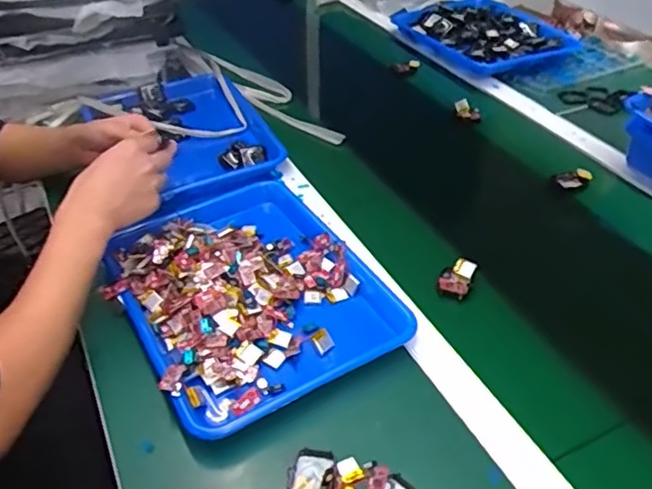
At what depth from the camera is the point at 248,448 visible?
0.56 meters

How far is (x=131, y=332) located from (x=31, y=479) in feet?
0.55

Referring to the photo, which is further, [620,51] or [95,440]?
[620,51]

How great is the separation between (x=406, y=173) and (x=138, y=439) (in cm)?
53.4

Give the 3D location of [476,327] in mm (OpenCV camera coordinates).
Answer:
(198, 110, 806)

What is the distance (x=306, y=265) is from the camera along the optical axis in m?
0.71

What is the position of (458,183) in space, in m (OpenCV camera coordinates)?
(0.193, -0.089, 0.889)

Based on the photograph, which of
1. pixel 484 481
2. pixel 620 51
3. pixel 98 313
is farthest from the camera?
pixel 620 51

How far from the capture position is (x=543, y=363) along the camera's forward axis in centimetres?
81.5

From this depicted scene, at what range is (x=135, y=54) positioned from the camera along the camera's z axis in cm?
102.5

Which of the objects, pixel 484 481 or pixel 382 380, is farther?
pixel 382 380

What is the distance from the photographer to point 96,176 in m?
0.62

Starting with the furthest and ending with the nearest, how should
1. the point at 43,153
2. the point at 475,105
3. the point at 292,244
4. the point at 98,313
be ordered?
1. the point at 475,105
2. the point at 43,153
3. the point at 292,244
4. the point at 98,313

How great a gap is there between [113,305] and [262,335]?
169 millimetres

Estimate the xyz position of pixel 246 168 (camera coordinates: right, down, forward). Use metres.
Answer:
(-0.112, -0.107, 0.861)

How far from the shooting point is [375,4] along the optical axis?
1.40m

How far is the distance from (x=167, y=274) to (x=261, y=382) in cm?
16.8

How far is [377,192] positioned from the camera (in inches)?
35.28

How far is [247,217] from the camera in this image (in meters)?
0.81

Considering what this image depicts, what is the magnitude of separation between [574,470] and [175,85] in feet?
2.82

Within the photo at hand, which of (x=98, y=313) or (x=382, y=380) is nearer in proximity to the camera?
(x=382, y=380)

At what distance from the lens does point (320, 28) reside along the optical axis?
5.020 ft

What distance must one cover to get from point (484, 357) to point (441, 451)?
30.2 cm
